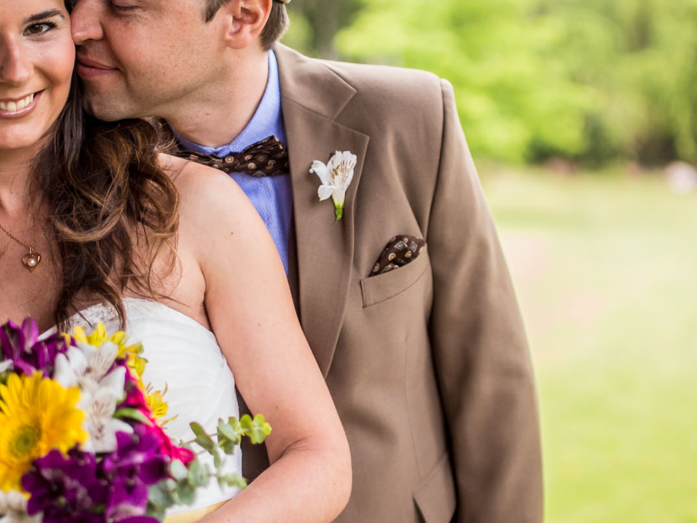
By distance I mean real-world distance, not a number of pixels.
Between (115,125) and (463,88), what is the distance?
559 inches

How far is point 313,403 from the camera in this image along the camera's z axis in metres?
1.72

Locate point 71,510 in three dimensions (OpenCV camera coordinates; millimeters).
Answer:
(-353, 317, 1197)

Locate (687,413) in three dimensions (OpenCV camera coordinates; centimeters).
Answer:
(314, 140, 906)

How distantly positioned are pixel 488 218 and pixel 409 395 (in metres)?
0.43

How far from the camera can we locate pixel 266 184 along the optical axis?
6.54 feet

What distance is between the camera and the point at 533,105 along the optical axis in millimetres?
16228

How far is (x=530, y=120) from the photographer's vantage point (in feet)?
54.1

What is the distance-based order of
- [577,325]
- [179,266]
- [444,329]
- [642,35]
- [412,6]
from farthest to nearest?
[642,35], [412,6], [577,325], [444,329], [179,266]

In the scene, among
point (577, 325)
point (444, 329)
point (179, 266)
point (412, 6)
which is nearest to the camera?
point (179, 266)

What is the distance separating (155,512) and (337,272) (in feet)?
2.49

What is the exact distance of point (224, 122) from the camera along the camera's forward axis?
78.6 inches

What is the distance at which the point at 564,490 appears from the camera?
7591mm

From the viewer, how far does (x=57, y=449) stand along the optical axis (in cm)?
119

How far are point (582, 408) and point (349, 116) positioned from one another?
25.6ft

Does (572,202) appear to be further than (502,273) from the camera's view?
Yes

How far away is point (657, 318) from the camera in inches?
463

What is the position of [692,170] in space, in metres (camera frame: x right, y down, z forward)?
(6.75, -1.81, 19.05)

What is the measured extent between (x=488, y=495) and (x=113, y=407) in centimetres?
116

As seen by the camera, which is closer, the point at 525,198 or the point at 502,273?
the point at 502,273

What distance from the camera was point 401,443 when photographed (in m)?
2.07

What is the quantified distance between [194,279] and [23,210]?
0.41m

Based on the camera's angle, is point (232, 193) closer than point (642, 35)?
Yes
